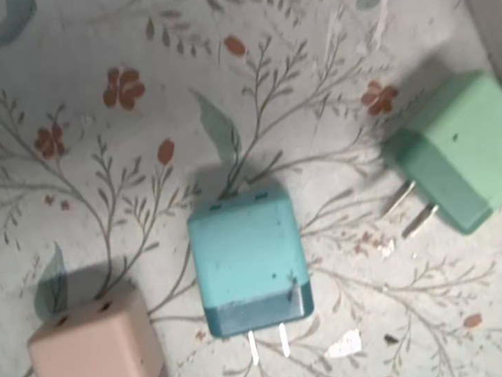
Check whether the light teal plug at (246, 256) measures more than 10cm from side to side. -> No
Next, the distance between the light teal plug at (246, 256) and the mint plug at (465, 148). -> 8.8cm
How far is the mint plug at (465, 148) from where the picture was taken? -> 17.0cm
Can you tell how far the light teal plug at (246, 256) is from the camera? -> 17.3cm
